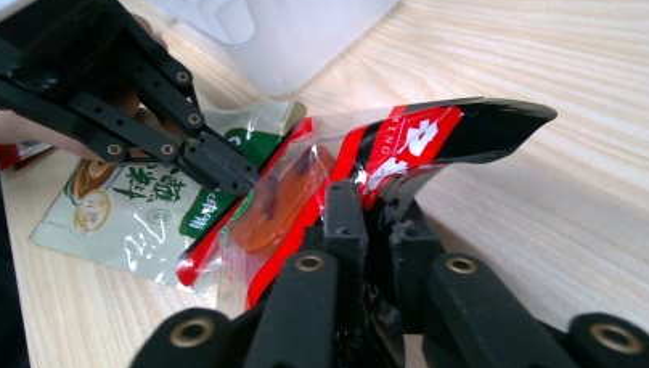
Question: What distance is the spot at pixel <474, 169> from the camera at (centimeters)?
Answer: About 16.5 centimeters.

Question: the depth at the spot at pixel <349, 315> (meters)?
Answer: The camera is 0.076 meters from the spot at pixel <349, 315>.

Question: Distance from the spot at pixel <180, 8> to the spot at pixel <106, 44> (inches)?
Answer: I'd say 4.5 inches.

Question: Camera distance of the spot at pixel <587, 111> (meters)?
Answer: Estimated at 0.161 meters.

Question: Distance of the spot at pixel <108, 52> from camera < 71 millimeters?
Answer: no

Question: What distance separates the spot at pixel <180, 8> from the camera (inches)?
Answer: Depth: 10.1 inches.

